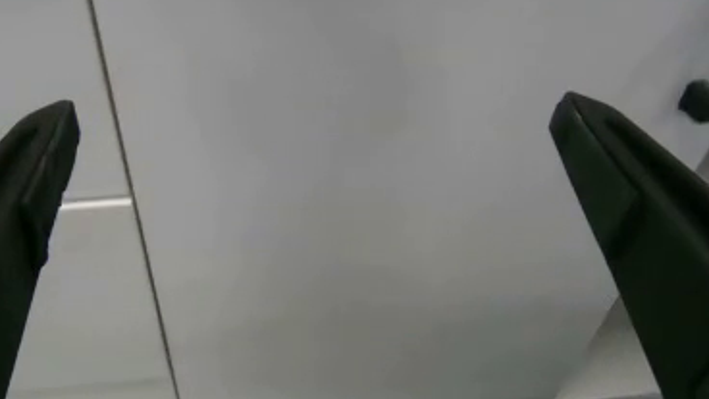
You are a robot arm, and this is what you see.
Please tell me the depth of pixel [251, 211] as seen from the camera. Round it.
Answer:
Somewhere near 41 centimetres.
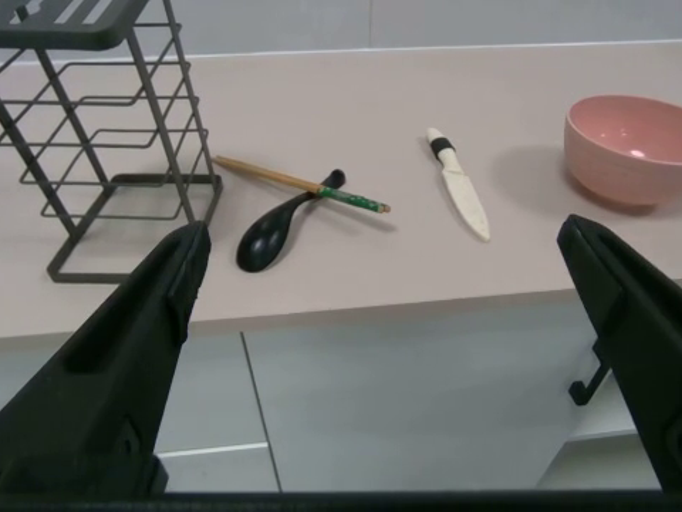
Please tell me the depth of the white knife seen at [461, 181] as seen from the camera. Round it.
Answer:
Somewhere near 48 centimetres.
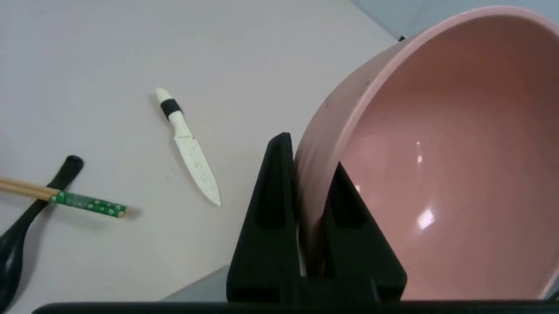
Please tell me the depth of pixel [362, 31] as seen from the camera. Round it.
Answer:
Somewhere near 73 centimetres.
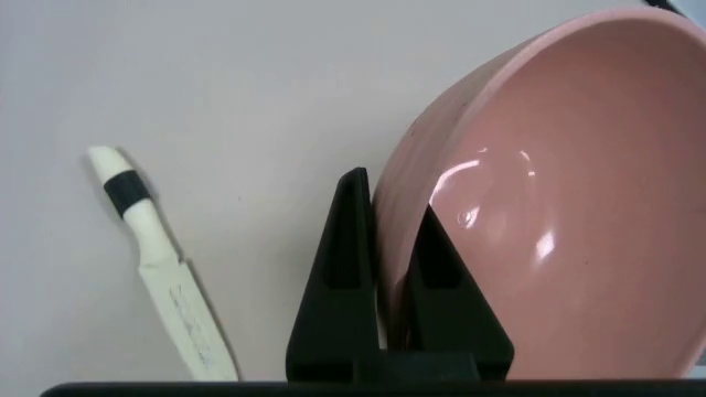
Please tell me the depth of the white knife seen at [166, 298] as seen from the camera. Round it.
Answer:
Somewhere near 23 centimetres.
